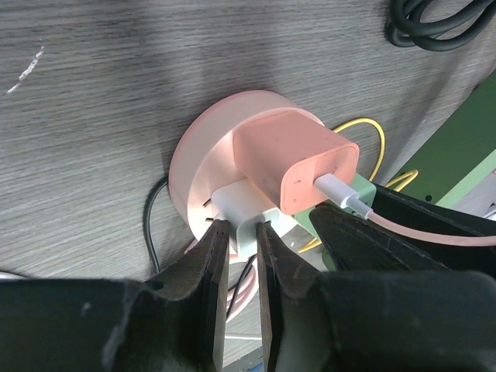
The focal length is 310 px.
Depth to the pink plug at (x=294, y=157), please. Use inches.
It's roughly 4.8 inches from the lens.

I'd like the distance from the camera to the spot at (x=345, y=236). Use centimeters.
Somewhere near 14.3 centimeters.

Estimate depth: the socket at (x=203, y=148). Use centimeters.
The depth is 15.1 centimeters.

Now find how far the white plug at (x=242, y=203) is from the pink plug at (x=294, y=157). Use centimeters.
About 3.9 centimeters, straight-line.

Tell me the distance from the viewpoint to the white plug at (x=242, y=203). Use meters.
0.148 meters, roughly.

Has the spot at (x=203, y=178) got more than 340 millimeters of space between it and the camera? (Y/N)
N.

